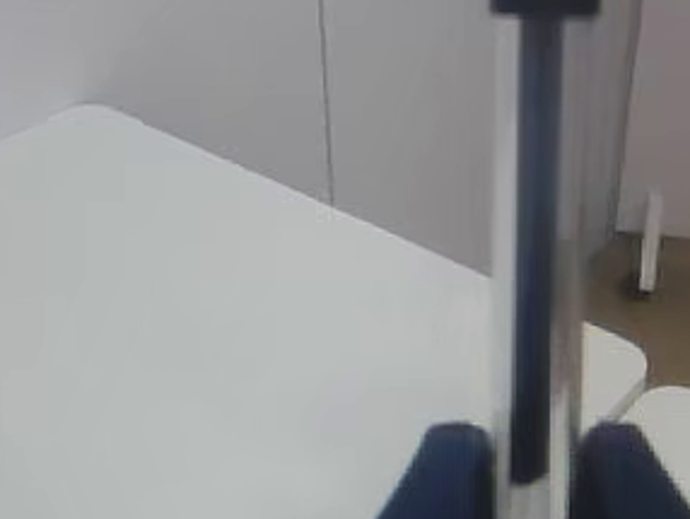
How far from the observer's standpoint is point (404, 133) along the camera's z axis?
1.559 m

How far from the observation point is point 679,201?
209.9 centimetres

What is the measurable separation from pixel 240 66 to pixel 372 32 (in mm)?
216

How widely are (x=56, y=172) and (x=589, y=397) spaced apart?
1.709 ft

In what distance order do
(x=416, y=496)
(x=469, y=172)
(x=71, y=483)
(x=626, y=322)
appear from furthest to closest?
(x=626, y=322) > (x=469, y=172) > (x=71, y=483) > (x=416, y=496)

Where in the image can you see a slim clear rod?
[531, 216]

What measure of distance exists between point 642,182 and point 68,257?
137.5cm

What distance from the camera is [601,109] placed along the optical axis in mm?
1998

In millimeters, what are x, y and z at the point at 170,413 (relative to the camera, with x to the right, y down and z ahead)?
(-111, 99, 801)

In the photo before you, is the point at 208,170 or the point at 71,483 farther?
the point at 208,170

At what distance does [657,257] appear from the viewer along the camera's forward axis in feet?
7.081

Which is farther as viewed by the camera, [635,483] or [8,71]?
[8,71]

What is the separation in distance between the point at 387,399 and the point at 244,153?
1.976 ft

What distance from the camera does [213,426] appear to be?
788 millimetres

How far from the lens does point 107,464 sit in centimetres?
76.5

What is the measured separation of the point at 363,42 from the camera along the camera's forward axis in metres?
1.421

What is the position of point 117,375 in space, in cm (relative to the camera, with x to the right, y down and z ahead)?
(-15.1, 7.7, 83.6)

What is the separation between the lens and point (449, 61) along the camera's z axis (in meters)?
1.574
